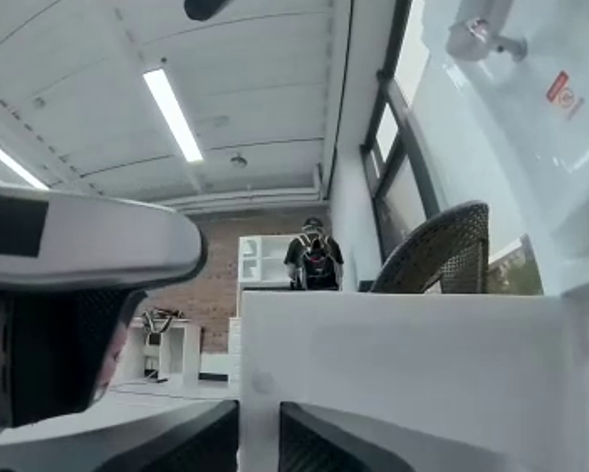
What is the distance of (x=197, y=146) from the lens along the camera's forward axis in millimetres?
2715

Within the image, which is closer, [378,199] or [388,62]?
[388,62]

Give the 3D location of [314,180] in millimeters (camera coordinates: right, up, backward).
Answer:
(294, 804, -3736)

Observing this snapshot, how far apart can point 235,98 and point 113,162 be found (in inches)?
80.58

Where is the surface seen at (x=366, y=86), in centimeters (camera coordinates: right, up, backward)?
(68.2, 140.2, -227.4)

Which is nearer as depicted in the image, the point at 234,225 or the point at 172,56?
the point at 172,56

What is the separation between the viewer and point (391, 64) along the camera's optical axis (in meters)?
1.975

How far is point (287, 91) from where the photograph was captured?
8.525 feet

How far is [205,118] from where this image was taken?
9.152ft

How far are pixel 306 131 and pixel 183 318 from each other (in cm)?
287.7

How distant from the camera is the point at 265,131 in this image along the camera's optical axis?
3072 mm

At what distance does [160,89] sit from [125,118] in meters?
0.992

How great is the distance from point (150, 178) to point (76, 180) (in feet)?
4.012

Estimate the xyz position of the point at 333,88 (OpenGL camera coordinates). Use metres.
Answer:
(0.396, 1.464, -2.433)

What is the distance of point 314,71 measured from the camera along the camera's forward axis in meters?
2.402

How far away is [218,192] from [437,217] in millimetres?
3910

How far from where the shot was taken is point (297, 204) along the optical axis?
3.864 meters

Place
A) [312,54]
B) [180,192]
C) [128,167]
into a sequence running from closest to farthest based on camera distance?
[312,54]
[128,167]
[180,192]

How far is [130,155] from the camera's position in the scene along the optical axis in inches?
122.06

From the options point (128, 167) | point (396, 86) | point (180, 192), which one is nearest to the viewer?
point (396, 86)

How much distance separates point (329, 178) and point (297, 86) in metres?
1.395

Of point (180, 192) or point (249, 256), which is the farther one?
point (180, 192)

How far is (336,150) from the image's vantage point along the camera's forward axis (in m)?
3.156
